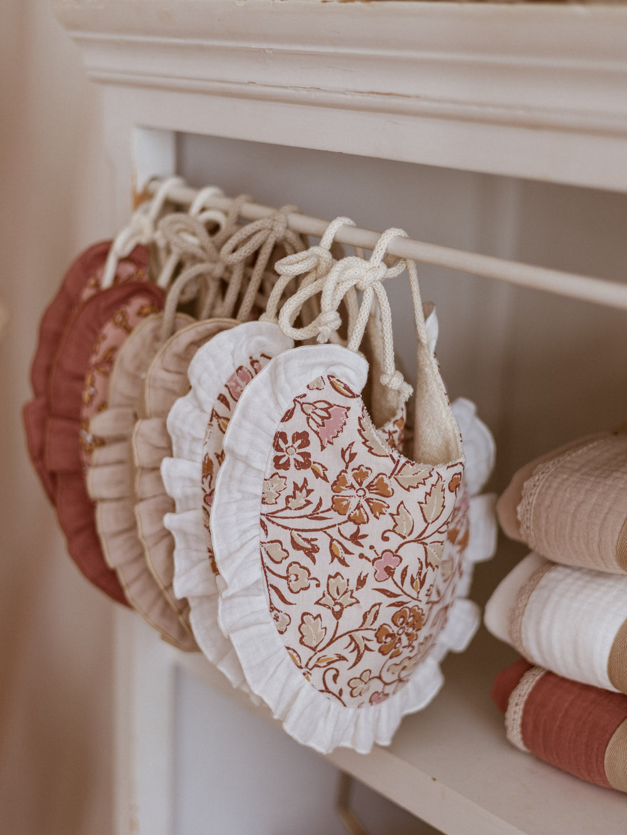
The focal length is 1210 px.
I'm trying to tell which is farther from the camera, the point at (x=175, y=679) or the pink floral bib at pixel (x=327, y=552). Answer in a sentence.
I'd go with the point at (x=175, y=679).
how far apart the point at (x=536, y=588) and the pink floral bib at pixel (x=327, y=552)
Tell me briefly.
Around 14.4 cm.
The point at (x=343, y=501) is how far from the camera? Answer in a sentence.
That's 71.7 cm.
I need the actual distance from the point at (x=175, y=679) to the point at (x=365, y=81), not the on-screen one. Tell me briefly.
approx 55.9 cm
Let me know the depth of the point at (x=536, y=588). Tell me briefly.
Maybe 77.0 cm.
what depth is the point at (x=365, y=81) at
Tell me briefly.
68.8 cm, roughly.
